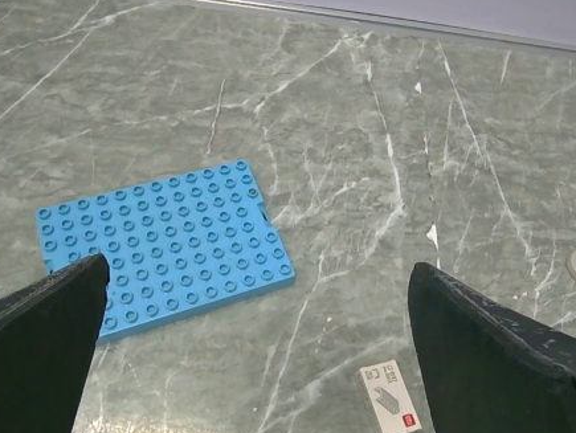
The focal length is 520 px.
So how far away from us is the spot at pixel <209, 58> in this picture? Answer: 0.584 m
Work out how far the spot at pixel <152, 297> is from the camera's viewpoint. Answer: 0.410 m
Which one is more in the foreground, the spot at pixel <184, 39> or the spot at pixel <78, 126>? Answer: The spot at pixel <78, 126>
